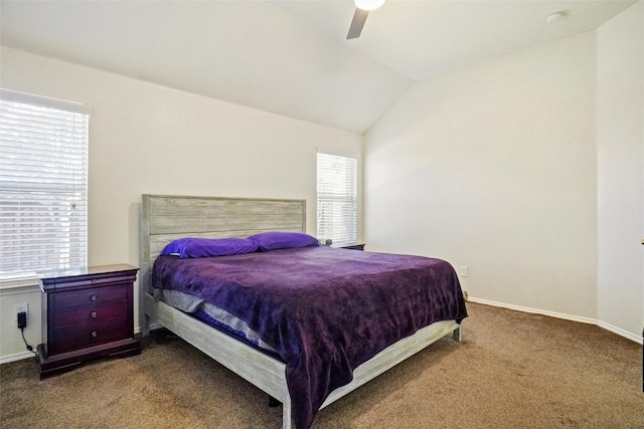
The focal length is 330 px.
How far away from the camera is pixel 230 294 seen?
1936mm

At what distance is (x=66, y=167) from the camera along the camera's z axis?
8.70 feet

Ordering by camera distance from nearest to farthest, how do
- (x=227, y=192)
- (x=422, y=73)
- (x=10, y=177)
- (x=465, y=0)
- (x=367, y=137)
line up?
(x=10, y=177) → (x=465, y=0) → (x=227, y=192) → (x=422, y=73) → (x=367, y=137)

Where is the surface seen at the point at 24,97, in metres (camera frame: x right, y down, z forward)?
(-2.19, -0.86, 2.45)

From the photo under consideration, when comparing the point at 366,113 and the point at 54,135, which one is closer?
the point at 54,135

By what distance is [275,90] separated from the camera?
12.3 ft

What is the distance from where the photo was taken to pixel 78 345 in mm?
2338

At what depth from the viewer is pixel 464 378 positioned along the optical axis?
2.22 metres

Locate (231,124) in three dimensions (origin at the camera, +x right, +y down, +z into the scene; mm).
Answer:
(-998, -1004, 3688)

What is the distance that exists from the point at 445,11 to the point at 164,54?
2536 millimetres

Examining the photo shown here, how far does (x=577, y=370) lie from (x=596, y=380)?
14 cm

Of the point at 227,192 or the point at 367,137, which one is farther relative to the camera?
the point at 367,137

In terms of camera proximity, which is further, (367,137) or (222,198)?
(367,137)

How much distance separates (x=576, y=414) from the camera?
5.97 feet

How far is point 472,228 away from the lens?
411cm

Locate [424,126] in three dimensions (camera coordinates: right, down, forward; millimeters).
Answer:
(1397, -1212, 4551)

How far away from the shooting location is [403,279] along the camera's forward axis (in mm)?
2283

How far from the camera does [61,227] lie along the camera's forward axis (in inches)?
104

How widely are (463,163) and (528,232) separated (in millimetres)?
1106

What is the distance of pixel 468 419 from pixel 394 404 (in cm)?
39

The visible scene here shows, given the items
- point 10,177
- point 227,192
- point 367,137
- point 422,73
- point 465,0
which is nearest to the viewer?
point 10,177

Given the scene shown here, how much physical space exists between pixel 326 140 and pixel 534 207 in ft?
8.88

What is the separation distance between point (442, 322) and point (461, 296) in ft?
1.10
